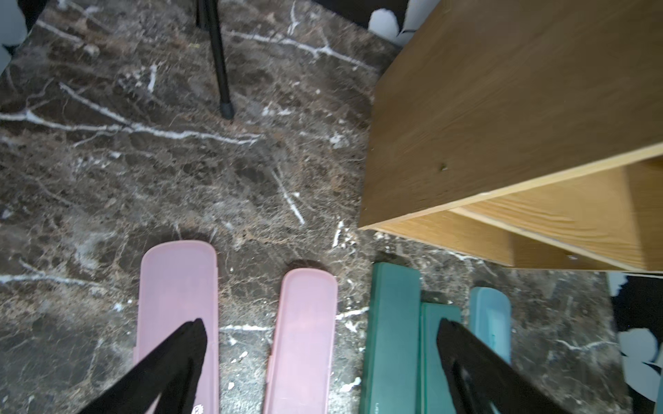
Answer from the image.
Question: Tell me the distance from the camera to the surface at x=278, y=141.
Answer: approximately 35 cm

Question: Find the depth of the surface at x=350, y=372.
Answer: approximately 31 cm

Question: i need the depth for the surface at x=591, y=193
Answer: approximately 28 cm

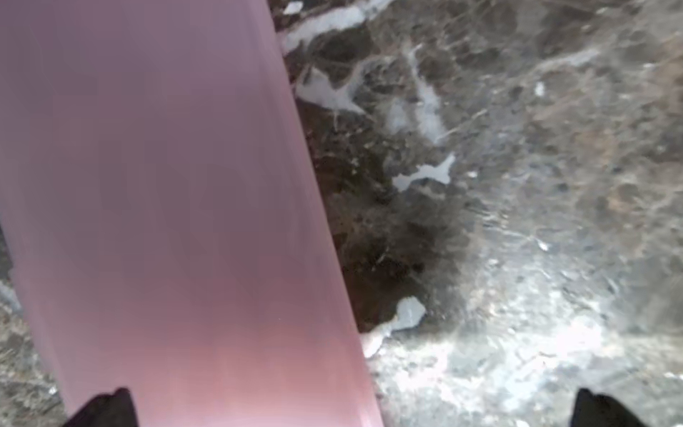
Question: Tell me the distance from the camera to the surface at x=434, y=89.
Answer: approximately 13 cm

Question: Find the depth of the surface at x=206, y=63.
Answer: approximately 12 cm

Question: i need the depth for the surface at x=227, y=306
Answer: approximately 14 cm

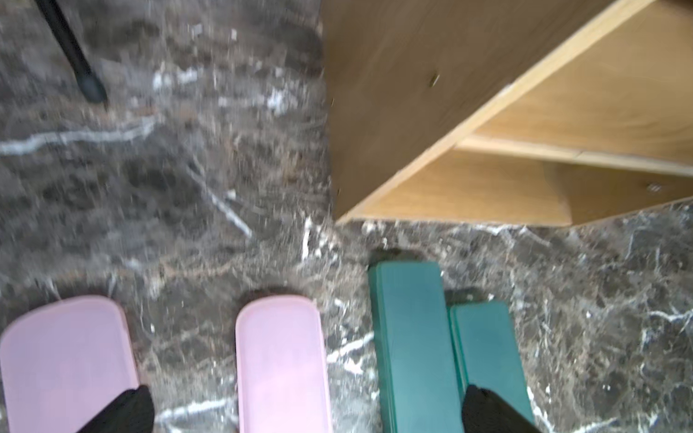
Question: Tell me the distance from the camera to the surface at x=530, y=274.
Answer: approximately 40 cm

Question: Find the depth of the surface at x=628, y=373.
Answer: approximately 42 cm

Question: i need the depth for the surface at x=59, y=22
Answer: approximately 21 cm

